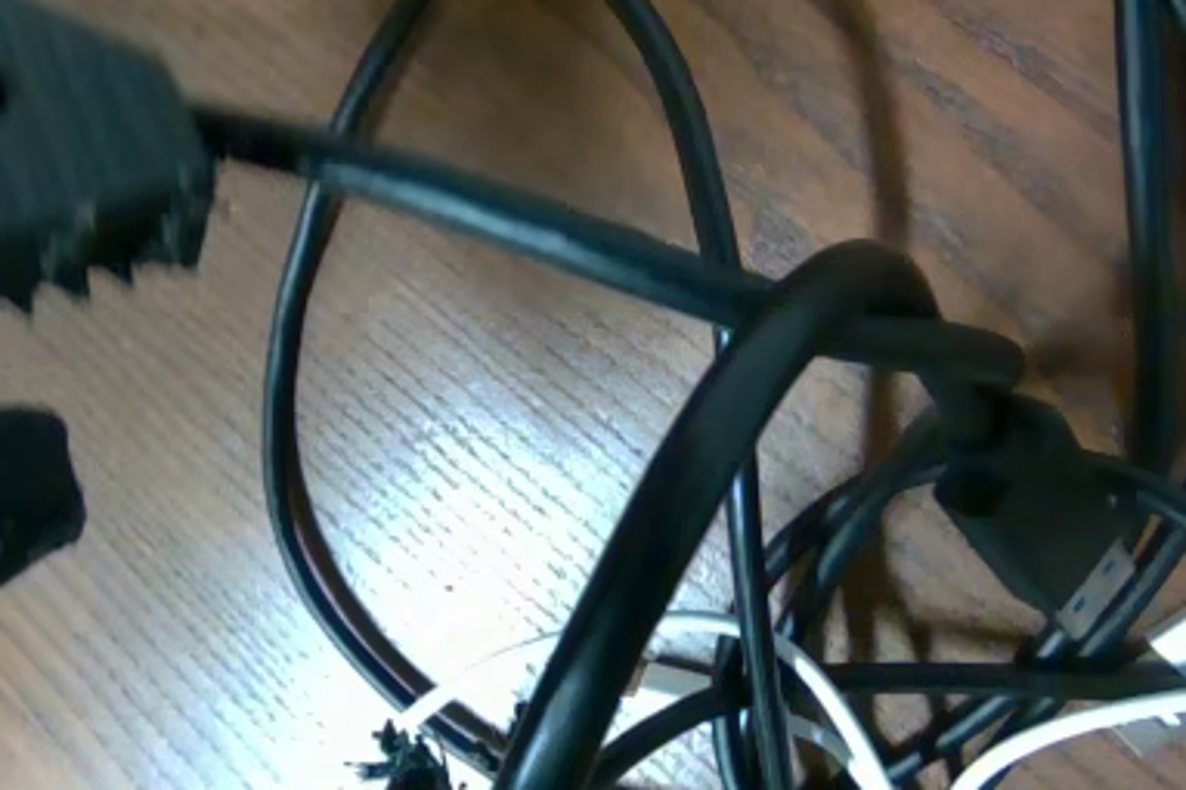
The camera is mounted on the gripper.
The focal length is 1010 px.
Please work out how wide the plug near (1020, 491) is. Reply in plain English.
=> 1.8 centimeters, roughly.
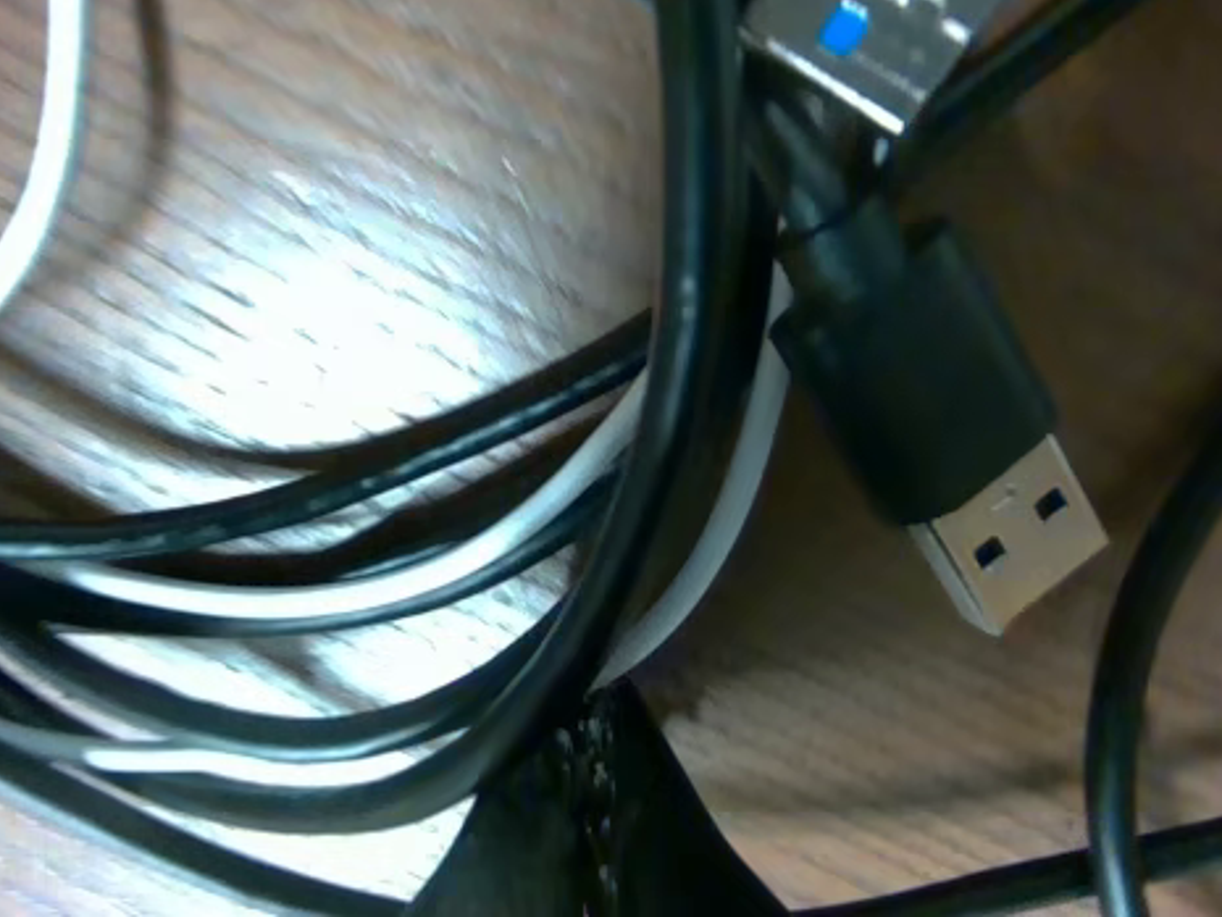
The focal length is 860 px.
Please work out how wide the black USB plug near (892, 337) is. Reply in plain English.
=> 1.7 centimeters, roughly.
